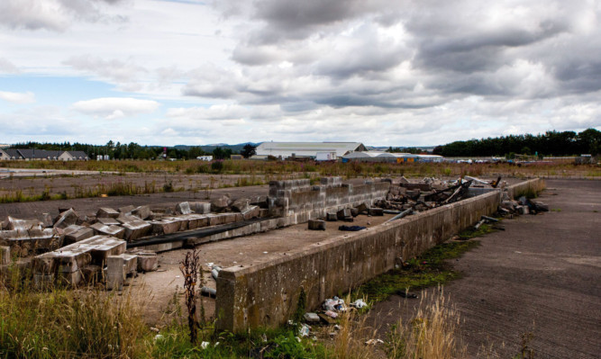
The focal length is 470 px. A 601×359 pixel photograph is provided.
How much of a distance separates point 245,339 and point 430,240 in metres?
6.89

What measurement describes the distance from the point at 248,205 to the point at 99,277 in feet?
22.3

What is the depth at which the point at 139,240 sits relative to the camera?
938 cm

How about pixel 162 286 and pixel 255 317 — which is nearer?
pixel 255 317

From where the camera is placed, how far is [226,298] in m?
4.48

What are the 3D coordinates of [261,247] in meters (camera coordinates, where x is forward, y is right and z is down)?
(10.08, -0.84, 1.48)

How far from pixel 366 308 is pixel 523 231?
30.3ft

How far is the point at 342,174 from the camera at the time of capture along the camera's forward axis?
40.7 m

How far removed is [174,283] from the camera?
22.5 ft

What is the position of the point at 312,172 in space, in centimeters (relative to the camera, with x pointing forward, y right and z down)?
(4250, 107, -66)

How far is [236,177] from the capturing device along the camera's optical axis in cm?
3588

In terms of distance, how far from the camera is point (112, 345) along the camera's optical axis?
383cm

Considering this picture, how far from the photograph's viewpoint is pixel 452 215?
1229 cm

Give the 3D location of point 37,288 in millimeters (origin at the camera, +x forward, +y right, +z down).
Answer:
(5984, -3381, 1401)

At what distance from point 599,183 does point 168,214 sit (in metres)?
35.8

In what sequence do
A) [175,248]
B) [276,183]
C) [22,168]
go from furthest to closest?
[22,168] > [276,183] > [175,248]

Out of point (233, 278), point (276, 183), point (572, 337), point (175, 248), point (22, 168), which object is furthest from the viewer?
point (22, 168)

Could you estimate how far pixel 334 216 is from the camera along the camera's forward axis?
582 inches

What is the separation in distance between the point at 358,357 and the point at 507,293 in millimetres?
4013

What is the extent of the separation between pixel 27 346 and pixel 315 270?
320cm

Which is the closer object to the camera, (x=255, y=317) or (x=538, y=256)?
(x=255, y=317)

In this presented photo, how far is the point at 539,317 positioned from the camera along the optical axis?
19.6ft

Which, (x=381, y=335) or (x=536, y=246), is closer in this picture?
(x=381, y=335)
